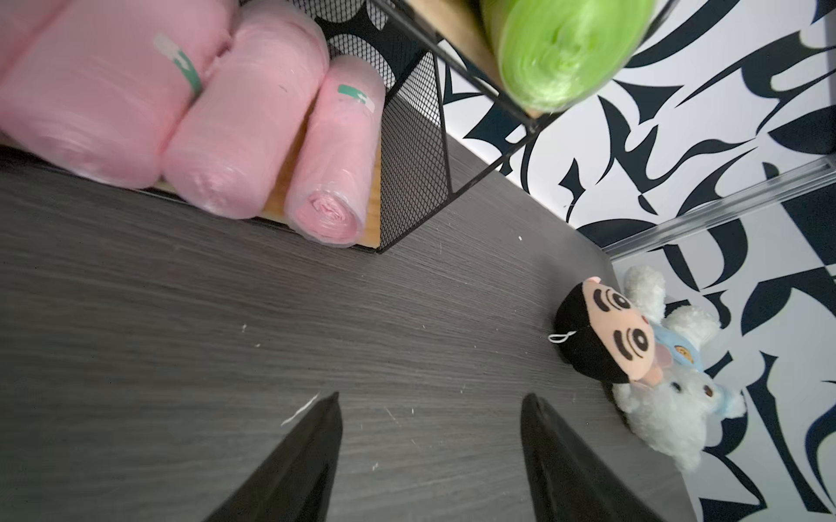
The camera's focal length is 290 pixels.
How far in front of the tool tip does the end pink roll at (326, 202) sit along the gripper's axis, ignoring sideways offset? [millimeters] Leave out the unit.
=> 102
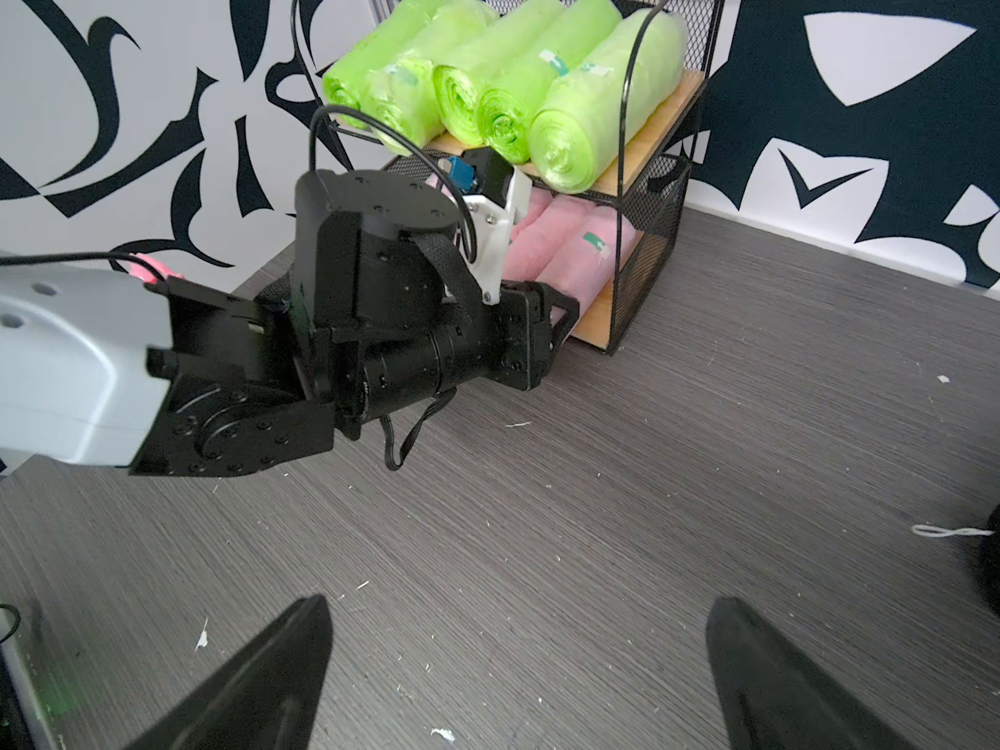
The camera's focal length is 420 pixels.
How far in front of the tool tip does the pink roll at (529, 254) sit along the gripper's axis, ignoring sideways offset? [millimeters] Leave out the unit.
=> 350
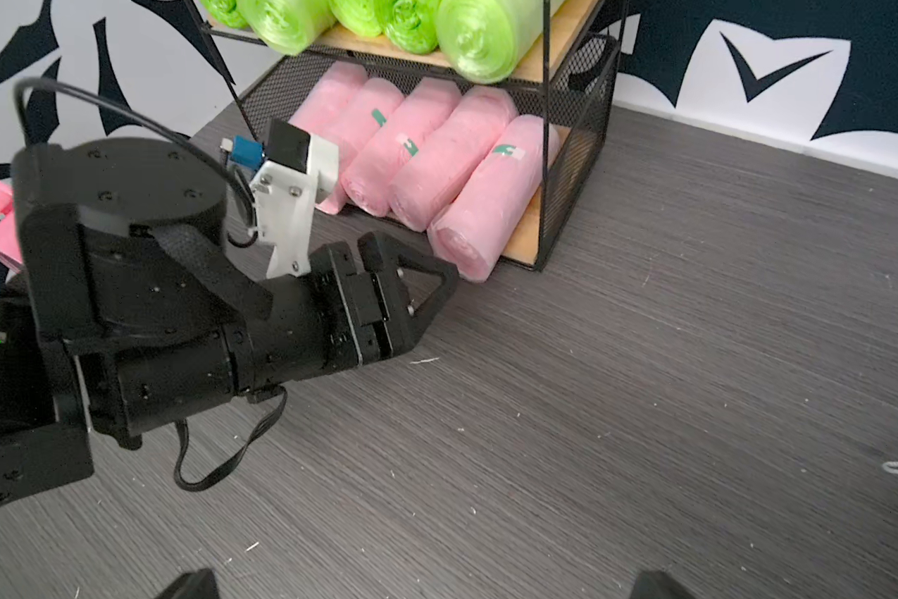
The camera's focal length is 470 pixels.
How far in front of the tool tip does the pink roll at (468, 234) sit along the gripper's axis, ignoring sideways offset? [millimeters] Leave out the unit.
=> 297
